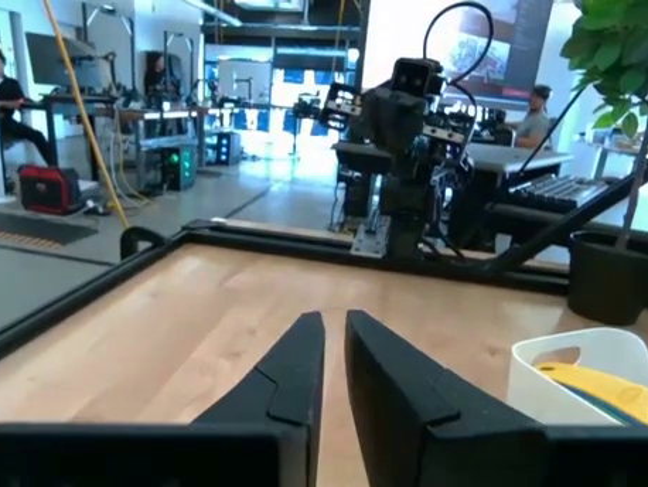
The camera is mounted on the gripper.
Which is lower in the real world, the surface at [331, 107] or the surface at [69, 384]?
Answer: It's the surface at [69, 384].
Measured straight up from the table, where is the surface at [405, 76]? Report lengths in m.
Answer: Its height is 0.282 m.
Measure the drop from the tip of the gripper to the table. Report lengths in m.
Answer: The tips are 0.189 m up.
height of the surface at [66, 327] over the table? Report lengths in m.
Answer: Its height is 0.000 m.
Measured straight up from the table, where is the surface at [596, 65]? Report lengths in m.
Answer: Its height is 0.304 m.
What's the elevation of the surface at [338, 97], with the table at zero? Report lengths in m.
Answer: Its height is 0.252 m.
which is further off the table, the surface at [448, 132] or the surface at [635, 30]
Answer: The surface at [635, 30] is higher.
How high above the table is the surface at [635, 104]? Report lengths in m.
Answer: It's 0.268 m up.
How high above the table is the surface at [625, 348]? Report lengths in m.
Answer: It's 0.070 m up.
